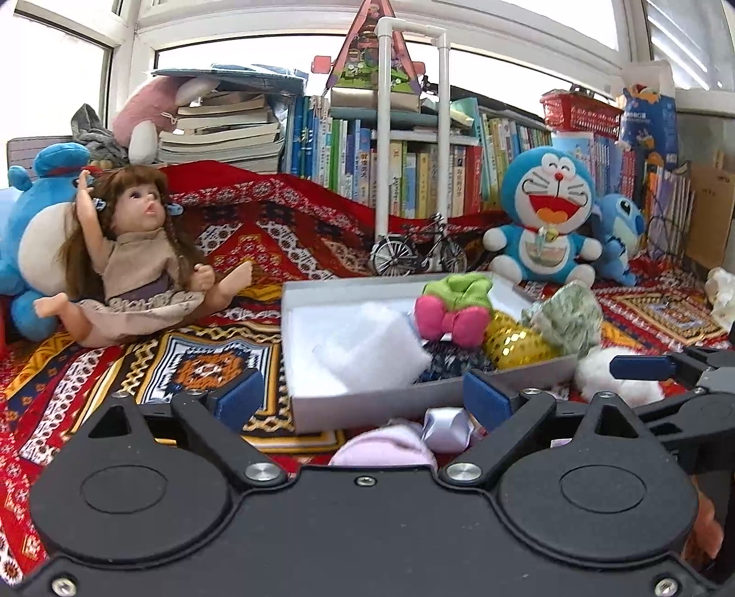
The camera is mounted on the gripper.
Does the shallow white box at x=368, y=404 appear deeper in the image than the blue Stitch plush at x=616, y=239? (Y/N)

N.

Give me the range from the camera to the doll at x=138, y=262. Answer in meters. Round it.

0.32 meters.

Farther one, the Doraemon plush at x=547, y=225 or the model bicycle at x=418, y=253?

The model bicycle.

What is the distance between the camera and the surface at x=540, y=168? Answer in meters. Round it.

0.47 meters.

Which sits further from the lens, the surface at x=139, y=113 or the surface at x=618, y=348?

The surface at x=139, y=113.

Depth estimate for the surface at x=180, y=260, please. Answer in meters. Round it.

0.35 meters.

